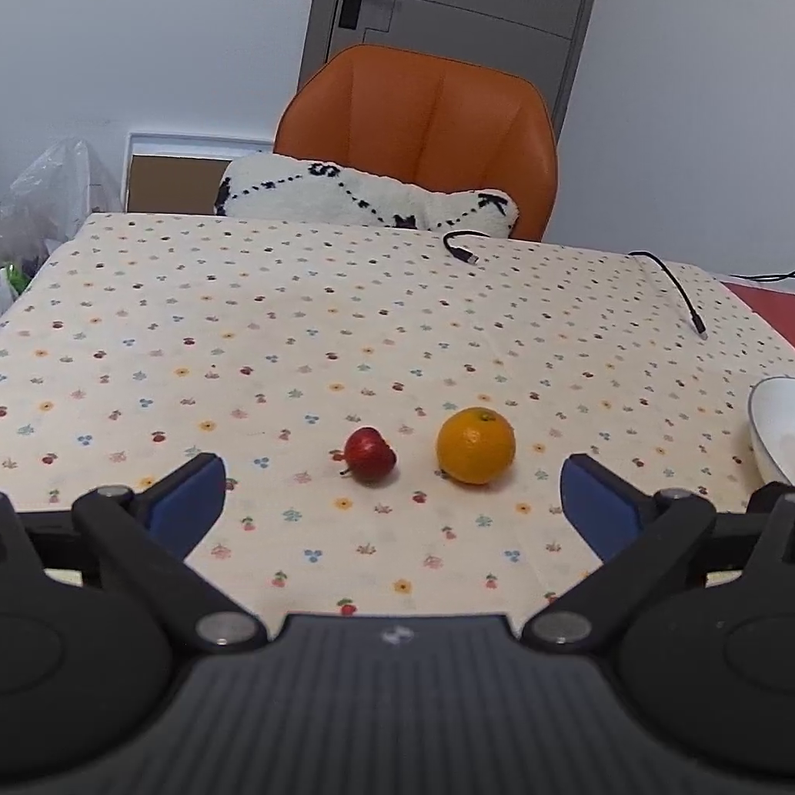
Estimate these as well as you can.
- What's smaller in real life, the orange @ column 476, row 444 or the small red apple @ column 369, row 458?
- The small red apple.
- So in this shot, is the orange @ column 476, row 444 right or left of the plate @ column 788, row 409?
- Left.
- What is the camera-frame offset (left/right, up/down, forward/back) of the small red apple @ column 369, row 458 relative to the orange @ column 476, row 444? No need to be exact.
- 5 centimetres left, 0 centimetres down, 1 centimetre back.
